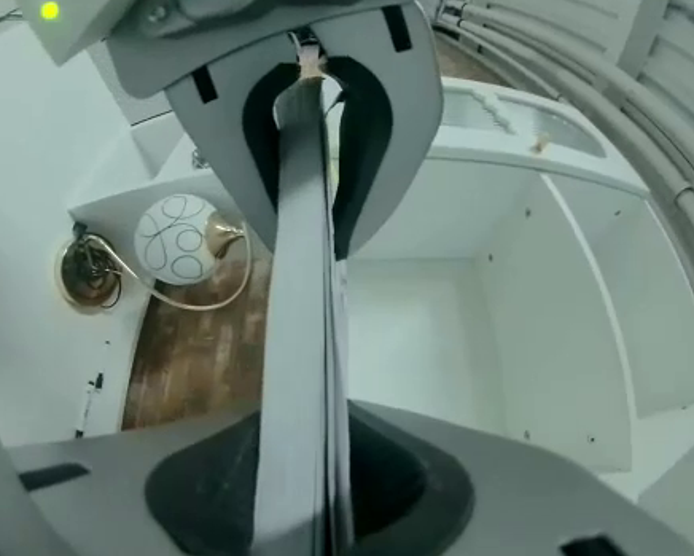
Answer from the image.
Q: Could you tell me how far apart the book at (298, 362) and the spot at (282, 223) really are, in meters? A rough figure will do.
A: 0.06 meters
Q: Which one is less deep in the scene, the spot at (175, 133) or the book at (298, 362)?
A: The book at (298, 362) is nearer the lens.
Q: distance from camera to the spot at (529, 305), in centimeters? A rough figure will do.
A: Roughly 32 centimeters from the viewpoint.
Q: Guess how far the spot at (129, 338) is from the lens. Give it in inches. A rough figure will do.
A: 15 inches or so.
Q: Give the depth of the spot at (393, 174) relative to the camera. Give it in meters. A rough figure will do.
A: Somewhere near 0.11 meters.
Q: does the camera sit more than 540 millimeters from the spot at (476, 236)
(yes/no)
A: No
